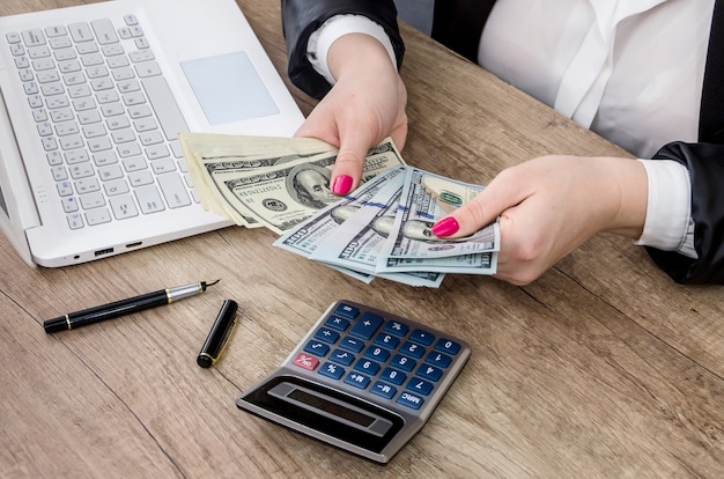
true width of the calculator: 10.9 cm
the calculator maximum length: 15.5 cm
the pen cap breadth: 1.4 cm
the black pen measured length: 12.5 cm
